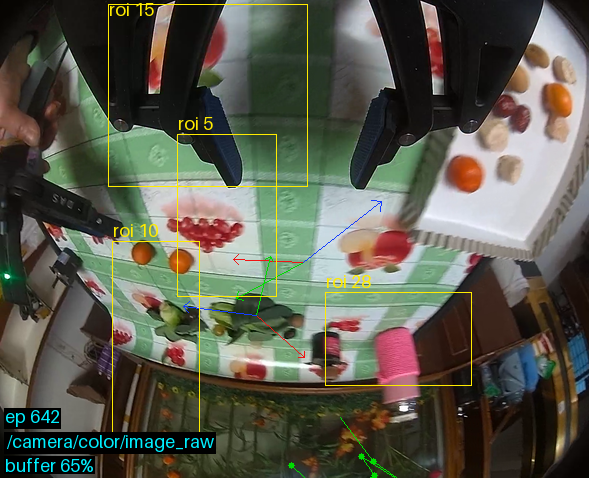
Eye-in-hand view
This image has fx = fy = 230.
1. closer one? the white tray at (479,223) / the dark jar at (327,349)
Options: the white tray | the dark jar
the white tray
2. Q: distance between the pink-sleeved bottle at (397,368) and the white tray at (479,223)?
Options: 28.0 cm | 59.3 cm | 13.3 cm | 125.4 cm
28.0 cm
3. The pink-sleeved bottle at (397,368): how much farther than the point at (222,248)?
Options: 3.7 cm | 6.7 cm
6.7 cm
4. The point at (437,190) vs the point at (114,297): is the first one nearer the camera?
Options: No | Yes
Yes
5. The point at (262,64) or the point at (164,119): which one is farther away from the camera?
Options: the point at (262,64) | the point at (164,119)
the point at (262,64)
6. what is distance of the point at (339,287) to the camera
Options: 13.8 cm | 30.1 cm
30.1 cm
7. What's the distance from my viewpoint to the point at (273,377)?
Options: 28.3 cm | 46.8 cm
46.8 cm
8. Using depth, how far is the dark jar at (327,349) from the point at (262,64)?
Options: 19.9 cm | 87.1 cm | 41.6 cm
41.6 cm
